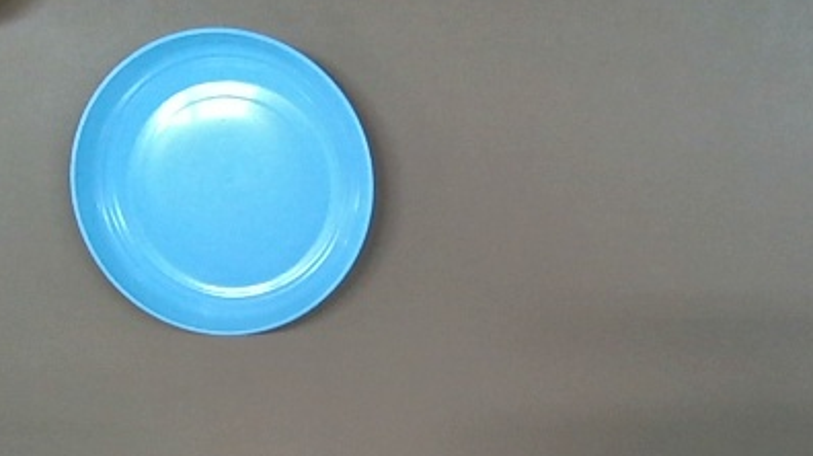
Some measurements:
Operator: Give your best guess for how wide the blue plate at (222, 183) is.
Robot: about 195 millimeters
Operator: Report the depth value at the blue plate at (222, 183).
Robot: about 529 millimeters
